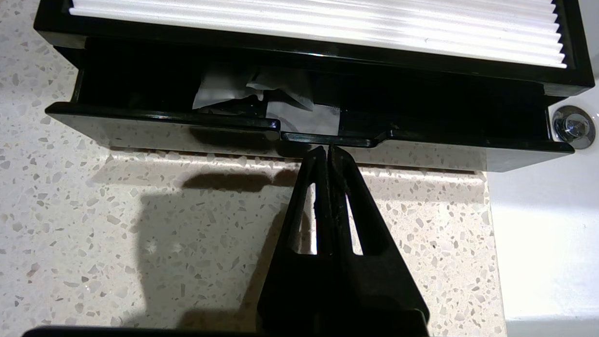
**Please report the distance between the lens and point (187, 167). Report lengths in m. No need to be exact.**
Roughly 0.17 meters.

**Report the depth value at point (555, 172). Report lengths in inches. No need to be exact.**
It's roughly 13 inches from the lens.

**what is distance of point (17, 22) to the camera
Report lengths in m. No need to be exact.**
It's roughly 0.18 meters from the lens.

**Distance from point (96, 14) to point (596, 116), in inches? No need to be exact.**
Straight line: 19 inches.

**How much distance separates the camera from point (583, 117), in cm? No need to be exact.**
Around 35 centimeters.

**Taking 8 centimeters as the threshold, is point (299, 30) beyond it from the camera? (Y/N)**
Y

